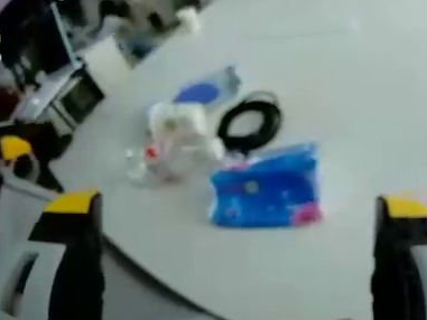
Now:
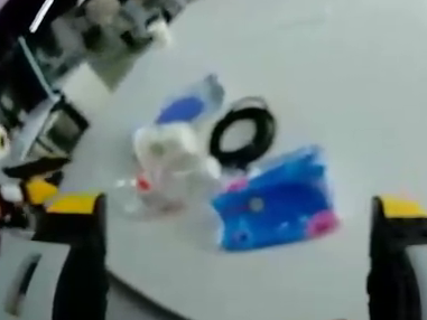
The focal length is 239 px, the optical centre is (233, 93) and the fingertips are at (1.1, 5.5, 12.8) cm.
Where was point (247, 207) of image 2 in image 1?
[242, 188]
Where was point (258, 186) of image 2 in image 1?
[255, 171]
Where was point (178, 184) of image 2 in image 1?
[184, 158]
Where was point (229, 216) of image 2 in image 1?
[223, 194]
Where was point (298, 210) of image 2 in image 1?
[288, 198]
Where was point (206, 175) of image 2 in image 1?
[210, 154]
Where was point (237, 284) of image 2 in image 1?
[220, 258]
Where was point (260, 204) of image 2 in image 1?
[255, 187]
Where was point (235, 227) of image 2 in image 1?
[228, 205]
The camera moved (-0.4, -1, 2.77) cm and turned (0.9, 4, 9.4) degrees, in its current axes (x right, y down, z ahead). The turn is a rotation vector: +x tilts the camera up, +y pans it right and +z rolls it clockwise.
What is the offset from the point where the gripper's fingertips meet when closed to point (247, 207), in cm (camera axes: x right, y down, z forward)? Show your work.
In image 1: (242, 188)
Lens distortion: too large to triangulate
Estimated depth ≈ 24.3 cm
Right of the camera ≈ 1.5 cm
Down from the camera ≈ 12.7 cm
Offset = (right, down, depth) − fingertips = (1.5, 12.7, 24.3) − (1.1, 5.5, 12.8) = (0.4, 7.2, 11.5) cm
Is that point where the fingertips would close? no
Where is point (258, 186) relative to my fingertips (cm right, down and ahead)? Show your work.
In image 1: (255, 171)
Lens distortion: too large to triangulate
Estimated depth ≈ 24.1 cm
Right of the camera ≈ 2.7 cm
Down from the camera ≈ 10.0 cm
Offset = (right, down, depth) − fingertips = (2.7, 10.0, 24.1) − (1.1, 5.5, 12.8) = (1.6, 4.5, 11.3) cm
Is that point where the fingertips would close? no
